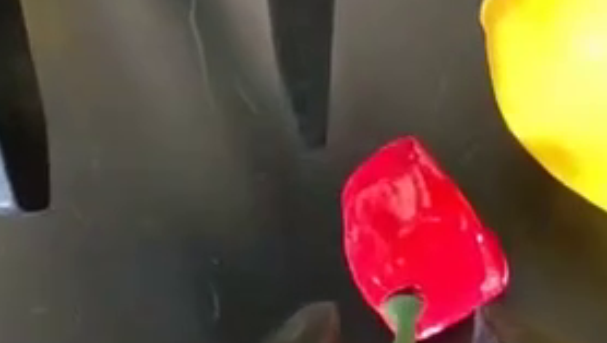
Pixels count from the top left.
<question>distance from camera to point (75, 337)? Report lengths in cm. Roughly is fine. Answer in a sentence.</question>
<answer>The distance from the camera to point (75, 337) is 15 centimeters.</answer>
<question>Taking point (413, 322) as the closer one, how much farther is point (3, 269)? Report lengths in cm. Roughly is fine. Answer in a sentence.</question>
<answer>Seen from the camera, point (3, 269) lies further off than point (413, 322) by about 6 centimeters.</answer>
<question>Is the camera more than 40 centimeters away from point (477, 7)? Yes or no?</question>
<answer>no</answer>
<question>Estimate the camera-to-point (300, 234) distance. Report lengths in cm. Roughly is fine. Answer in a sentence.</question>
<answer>The z-distance from the camera to point (300, 234) is 15 centimeters.</answer>
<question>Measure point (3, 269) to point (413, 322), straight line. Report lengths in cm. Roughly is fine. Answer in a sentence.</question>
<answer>The segment joining point (3, 269) and point (413, 322) has a length of 10 centimeters.</answer>
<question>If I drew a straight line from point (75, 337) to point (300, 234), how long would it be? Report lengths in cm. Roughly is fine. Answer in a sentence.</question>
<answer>The Euclidean distance from point (75, 337) to point (300, 234) measures 5 centimeters.</answer>
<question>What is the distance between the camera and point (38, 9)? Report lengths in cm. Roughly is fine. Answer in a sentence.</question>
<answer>In camera coordinates, point (38, 9) has a depth of 23 centimeters.</answer>
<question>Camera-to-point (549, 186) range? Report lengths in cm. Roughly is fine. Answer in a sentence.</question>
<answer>From where the picture was taken, point (549, 186) is about 14 centimeters away.</answer>
